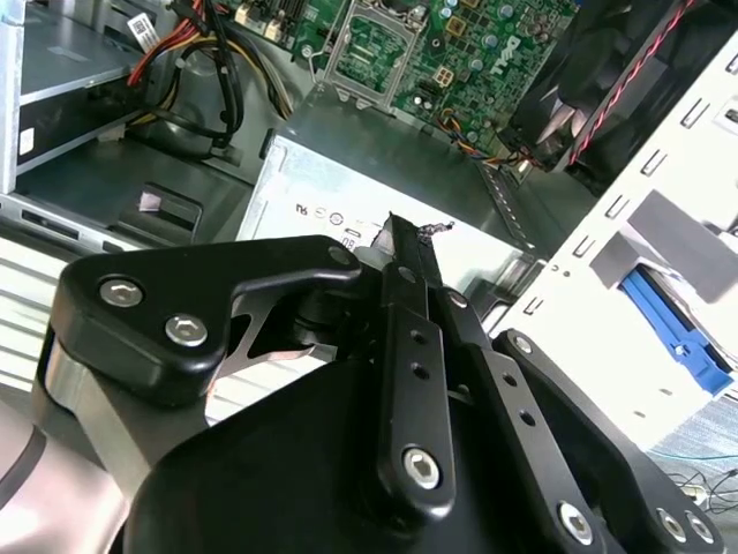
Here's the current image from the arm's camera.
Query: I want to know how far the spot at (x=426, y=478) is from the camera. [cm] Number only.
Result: 6.1
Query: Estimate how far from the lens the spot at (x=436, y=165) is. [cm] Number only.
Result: 28.3
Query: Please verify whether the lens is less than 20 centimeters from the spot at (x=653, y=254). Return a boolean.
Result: false
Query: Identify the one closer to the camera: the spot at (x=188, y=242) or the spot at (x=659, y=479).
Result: spot at (x=659, y=479)
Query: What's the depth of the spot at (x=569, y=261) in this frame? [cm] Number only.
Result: 21.1
